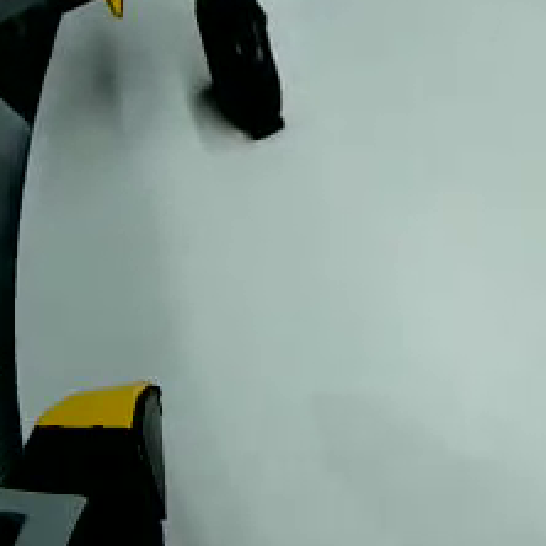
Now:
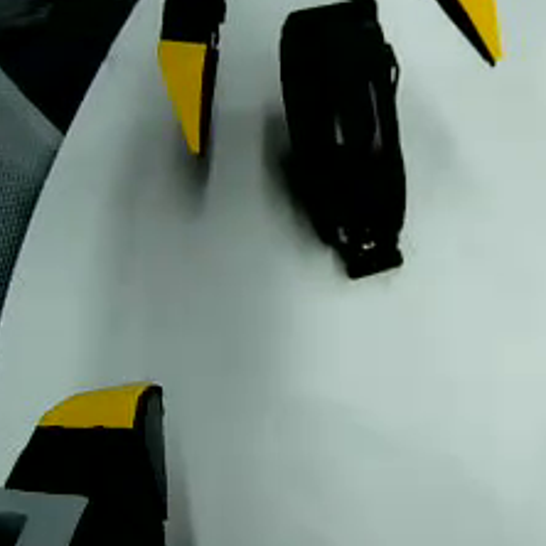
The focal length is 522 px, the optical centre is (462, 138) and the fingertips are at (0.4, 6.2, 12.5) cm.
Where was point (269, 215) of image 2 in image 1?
[199, 126]
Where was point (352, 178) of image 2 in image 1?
[246, 83]
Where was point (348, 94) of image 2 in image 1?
[239, 23]
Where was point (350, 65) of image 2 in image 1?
[237, 7]
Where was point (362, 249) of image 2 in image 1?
[258, 121]
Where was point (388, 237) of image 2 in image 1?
[274, 114]
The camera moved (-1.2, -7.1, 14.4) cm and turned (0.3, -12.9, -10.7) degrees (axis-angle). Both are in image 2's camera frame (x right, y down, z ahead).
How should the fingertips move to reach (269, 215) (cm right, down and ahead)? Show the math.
In image 1: (199, 126)
Lens distortion: too large to triangulate
Estimated depth ≈ 23.4 cm
Right of the camera ≈ -9.2 cm
Down from the camera ≈ 3.6 cm
Offset = (right, down, depth) - fingertips = (-9.2, 3.6, 23.4) - (0.4, 6.2, 12.5) = (-9.6, -2.6, 10.9) cm
Between the fingers? no
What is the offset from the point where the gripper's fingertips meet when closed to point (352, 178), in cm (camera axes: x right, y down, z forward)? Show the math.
In image 1: (246, 83)
Lens distortion: too large to triangulate
Estimated depth ≈ 20.5 cm
Right of the camera = (x - centre x) * depth / focal length = (352 - 462) * 20.5 / 522 = -4.3 cm
Down from the camera = (y - centre y) * depth / focal length = (178 - 138) * 20.5 / 522 = 1.6 cm
Offset = (right, down, depth) - fingertips = (-4.3, 1.6, 20.5) - (0.4, 6.2, 12.5) = (-4.7, -4.6, 8.0) cm
Between the fingers? no
